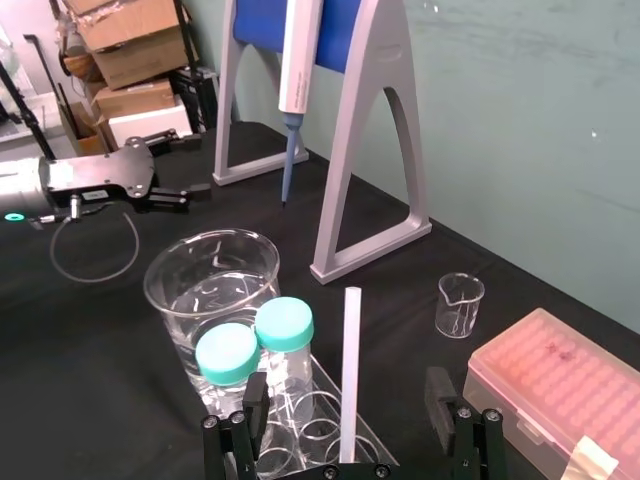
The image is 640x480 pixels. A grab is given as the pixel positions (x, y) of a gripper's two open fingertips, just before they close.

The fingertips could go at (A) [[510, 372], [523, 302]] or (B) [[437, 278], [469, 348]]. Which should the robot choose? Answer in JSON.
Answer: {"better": "B", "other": "misses"}

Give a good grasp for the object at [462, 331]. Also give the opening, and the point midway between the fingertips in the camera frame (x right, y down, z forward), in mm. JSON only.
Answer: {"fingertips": [[424, 302], [490, 318]], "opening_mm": 59, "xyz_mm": [121, 59, 359]}

